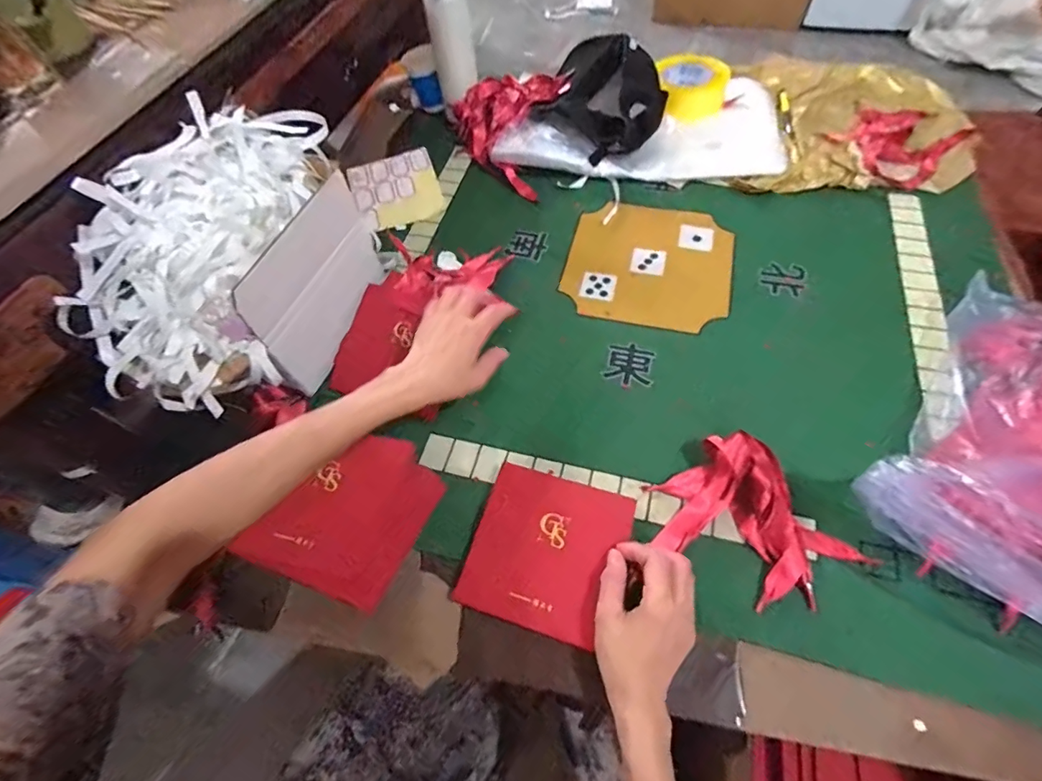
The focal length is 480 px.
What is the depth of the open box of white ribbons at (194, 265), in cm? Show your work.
Edges: (192, 90), (192, 410)
Real size: about 34.5 cm
Apparent size = 410 - 90 = 320 px
Distance from the camera = focal length * real size / apparent size = 480 * 34.5 / 320 = 51.8 cm
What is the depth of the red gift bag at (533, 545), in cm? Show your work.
Edges: (571, 481), (523, 627)
Real size: about 14.6 cm
Apparent size = sqrt((571 - 523)^2 + (627 - 481)^2) = 154 px
Distance from the camera = focal length * real size / apparent size = 480 * 14.6 / 154 = 45.5 cm
